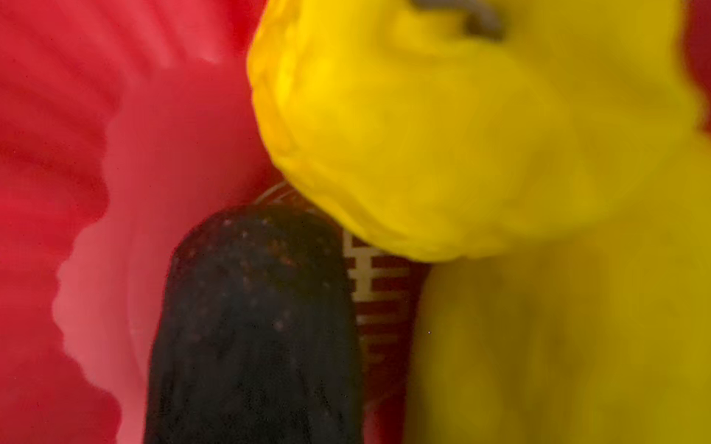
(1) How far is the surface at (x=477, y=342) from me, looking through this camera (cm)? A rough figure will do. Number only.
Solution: 10
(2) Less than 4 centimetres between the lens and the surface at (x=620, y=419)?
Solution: No.
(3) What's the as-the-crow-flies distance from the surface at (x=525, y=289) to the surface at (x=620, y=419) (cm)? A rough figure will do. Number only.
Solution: 2
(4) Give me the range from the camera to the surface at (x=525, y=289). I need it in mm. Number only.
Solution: 97
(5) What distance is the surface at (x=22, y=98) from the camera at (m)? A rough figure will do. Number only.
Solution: 0.09
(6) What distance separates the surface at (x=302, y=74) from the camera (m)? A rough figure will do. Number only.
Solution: 0.07
